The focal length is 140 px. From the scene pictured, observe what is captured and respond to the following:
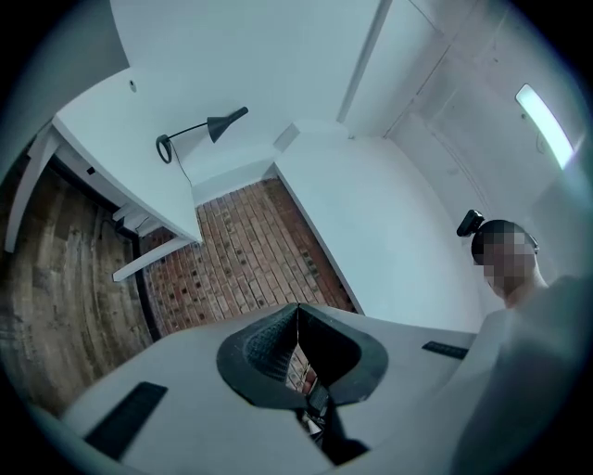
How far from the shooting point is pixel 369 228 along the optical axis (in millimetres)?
908

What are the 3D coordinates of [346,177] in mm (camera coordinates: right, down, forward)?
(402, -460, 1030)

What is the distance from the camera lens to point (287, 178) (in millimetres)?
949

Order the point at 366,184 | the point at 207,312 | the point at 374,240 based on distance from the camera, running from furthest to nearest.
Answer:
the point at 366,184, the point at 374,240, the point at 207,312

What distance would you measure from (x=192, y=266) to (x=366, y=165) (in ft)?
5.27

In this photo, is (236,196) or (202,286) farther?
(236,196)

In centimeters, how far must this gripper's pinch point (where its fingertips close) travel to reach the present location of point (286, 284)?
78.7

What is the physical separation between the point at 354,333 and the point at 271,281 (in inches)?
33.01

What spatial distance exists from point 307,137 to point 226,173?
2.096 feet

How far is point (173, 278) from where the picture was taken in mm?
746

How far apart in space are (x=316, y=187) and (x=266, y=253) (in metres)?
0.57

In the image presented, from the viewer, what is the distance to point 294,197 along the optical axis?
94.5 centimetres

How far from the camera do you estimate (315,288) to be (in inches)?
34.19

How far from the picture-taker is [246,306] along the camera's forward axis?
2.533 feet

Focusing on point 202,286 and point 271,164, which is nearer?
point 202,286

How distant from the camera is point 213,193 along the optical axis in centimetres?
93.4

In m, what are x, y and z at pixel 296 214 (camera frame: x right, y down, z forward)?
(-0.003, -0.153, 1.017)

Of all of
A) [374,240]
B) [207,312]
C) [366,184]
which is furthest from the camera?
[366,184]

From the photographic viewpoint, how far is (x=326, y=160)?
3.483 feet

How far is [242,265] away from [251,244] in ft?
0.49

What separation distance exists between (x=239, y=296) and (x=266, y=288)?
173 mm

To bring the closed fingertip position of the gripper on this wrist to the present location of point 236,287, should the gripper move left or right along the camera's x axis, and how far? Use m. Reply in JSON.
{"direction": "left", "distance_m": 0.377}

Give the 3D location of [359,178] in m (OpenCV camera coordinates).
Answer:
(0.524, -0.470, 1.051)

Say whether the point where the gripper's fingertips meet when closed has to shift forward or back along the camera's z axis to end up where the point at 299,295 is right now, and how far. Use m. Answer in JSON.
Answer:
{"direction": "forward", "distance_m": 0.730}

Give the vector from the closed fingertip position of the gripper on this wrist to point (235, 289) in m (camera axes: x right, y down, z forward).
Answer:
(-0.382, 0.283, 0.684)

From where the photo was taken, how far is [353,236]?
34.41 inches

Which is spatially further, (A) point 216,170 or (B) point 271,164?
(B) point 271,164
